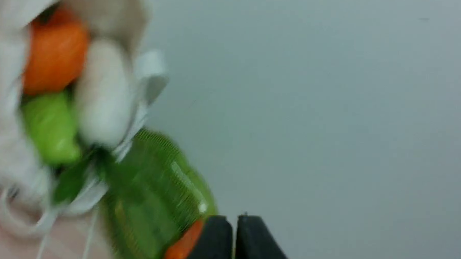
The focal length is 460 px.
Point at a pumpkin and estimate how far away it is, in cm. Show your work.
Pixel: (59, 33)
Endpoints: (51, 91), (63, 5)
Size in pixels = sqrt((63 - 51)^2 + (91 - 5)^2) = 87 px
True size ≈ 7.6 cm
Distance = focal length * true size / size in pixels = 460 * 7.6 / 87 = 40.2 cm
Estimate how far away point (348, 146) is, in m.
0.65
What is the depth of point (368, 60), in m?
0.57
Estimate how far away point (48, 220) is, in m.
0.40
